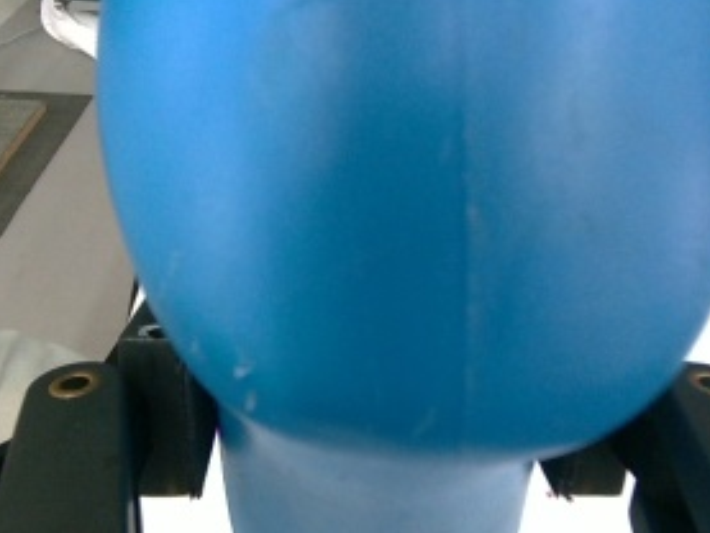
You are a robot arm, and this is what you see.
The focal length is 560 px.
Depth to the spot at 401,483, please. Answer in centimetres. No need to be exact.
6 cm.
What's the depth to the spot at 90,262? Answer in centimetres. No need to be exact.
118 cm.
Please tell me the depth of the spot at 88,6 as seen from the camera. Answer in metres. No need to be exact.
1.75 m.
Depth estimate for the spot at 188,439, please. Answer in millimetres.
74 mm.
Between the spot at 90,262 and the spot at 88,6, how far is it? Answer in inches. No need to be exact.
42 in.
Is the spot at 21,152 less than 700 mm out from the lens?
No.
